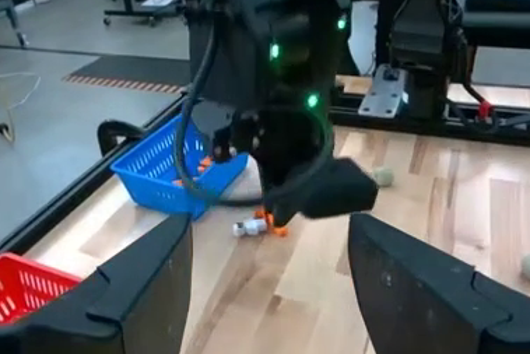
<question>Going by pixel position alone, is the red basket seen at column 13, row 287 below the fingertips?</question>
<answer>Yes</answer>
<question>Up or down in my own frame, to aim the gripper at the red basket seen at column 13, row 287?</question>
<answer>Down</answer>
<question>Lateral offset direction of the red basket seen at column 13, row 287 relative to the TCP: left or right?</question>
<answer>Left</answer>
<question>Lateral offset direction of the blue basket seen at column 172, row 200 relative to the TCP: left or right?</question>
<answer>Left</answer>
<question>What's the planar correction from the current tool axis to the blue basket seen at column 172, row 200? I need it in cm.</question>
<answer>Left: 7.5 cm; down: 16.2 cm</answer>
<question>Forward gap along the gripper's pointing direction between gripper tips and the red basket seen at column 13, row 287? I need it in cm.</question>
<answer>24.5 cm</answer>
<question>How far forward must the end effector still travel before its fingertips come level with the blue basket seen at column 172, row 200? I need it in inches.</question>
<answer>13.8 in</answer>
